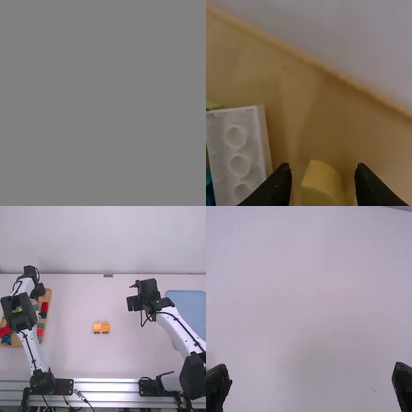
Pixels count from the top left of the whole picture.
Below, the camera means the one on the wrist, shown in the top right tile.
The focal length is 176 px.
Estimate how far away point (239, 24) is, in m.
0.101
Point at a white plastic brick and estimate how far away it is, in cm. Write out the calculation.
Pixel: (239, 152)
Endpoints: (209, 164), (270, 154)
Span in the image = sqrt((270 - 209)**2 + (164 - 154)**2) = 62 px
Real span ~ 3.2 cm
Depth = focal length * real span / span in the image = 176 * 3.2 / 62 = 9.1 cm
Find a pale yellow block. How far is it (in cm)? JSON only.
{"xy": [321, 189], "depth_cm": 7.5}
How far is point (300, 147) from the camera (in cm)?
10.4
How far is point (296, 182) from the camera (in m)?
0.106
